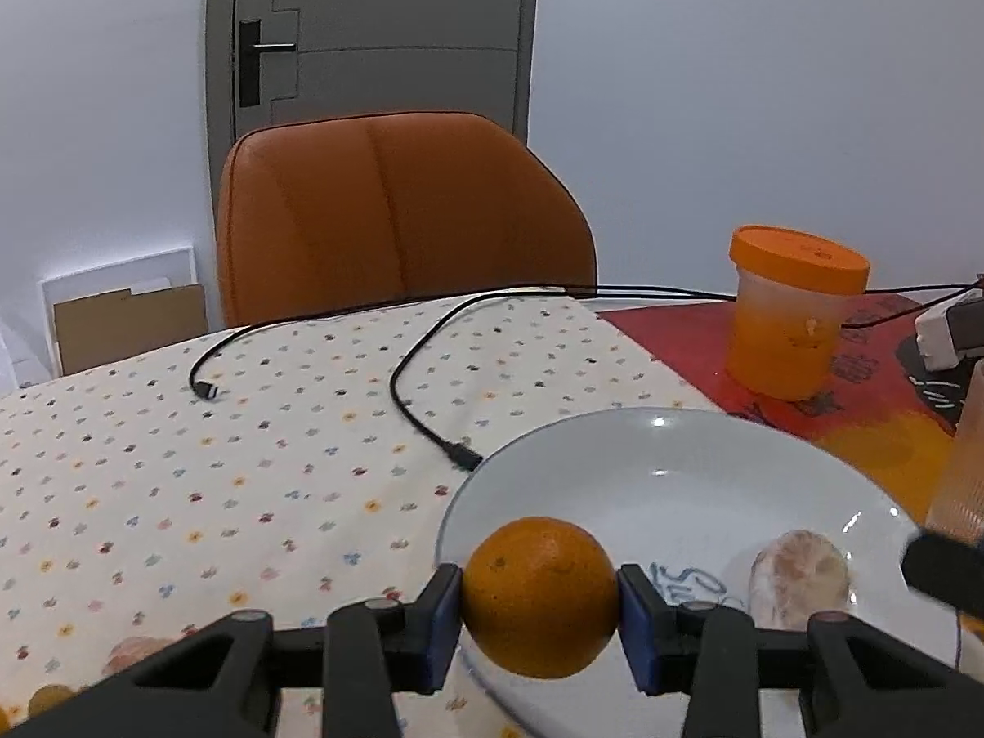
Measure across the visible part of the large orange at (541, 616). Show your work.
Actual size ≈ 3.7 cm
Edge pixels: (541, 517), (541, 677)
Size in pixels = 677 - 517 = 160 px
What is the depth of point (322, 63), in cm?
126.6
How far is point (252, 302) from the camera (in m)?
0.468
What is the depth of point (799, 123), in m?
0.810
